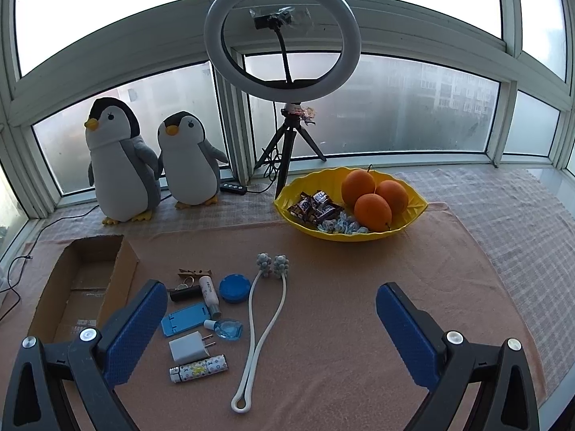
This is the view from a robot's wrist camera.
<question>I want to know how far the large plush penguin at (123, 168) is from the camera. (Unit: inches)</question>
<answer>18.9 in</answer>
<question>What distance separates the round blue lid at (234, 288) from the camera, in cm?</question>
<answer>36.8 cm</answer>
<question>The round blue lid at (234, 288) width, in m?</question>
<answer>0.049 m</answer>
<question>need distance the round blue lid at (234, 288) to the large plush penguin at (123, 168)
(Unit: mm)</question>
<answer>365 mm</answer>
